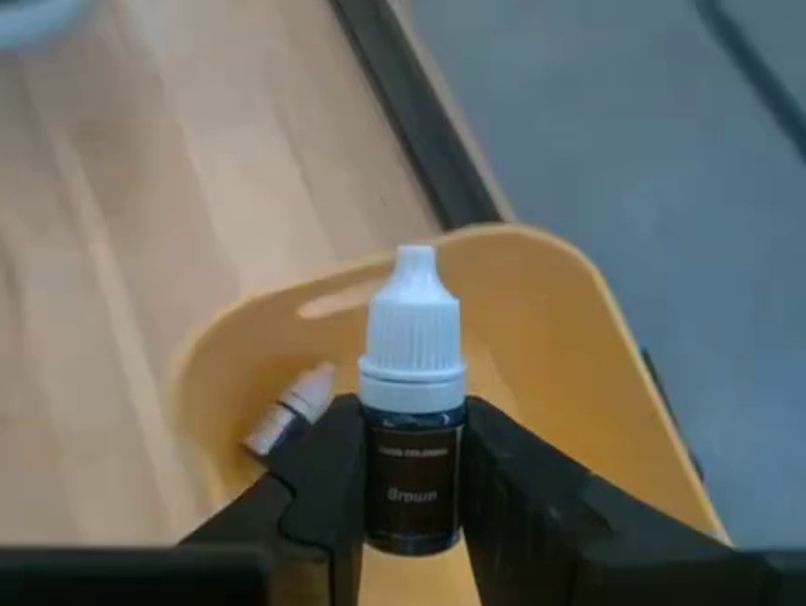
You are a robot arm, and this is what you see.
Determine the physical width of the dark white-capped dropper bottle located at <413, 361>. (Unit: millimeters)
About 16 mm
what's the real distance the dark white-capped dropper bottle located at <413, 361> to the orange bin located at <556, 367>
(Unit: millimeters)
About 148 mm
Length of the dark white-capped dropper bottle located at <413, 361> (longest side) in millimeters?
About 51 mm
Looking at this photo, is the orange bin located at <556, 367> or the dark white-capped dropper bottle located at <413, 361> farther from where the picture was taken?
The orange bin
